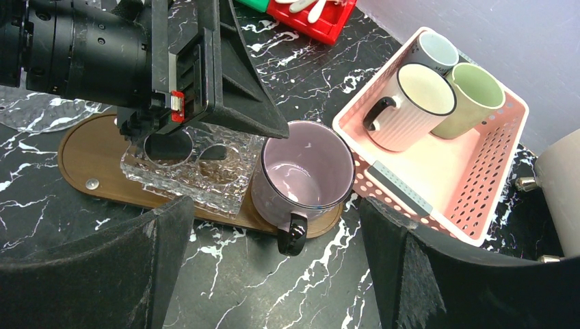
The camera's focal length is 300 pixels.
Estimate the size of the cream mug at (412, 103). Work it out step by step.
True size ≈ 12.4 cm
Endpoints: (374, 141), (441, 75)
Size in the image = √((441 − 374)² + (141 − 75)²) = 94 px
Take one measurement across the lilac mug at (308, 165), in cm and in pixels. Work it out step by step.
True size ≈ 11.2 cm
Endpoints: (264, 219), (336, 133)
Size in the image = √((336 − 264)² + (219 − 133)²) = 112 px
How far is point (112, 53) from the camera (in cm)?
17.1
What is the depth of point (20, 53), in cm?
15.2
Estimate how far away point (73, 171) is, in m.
0.292
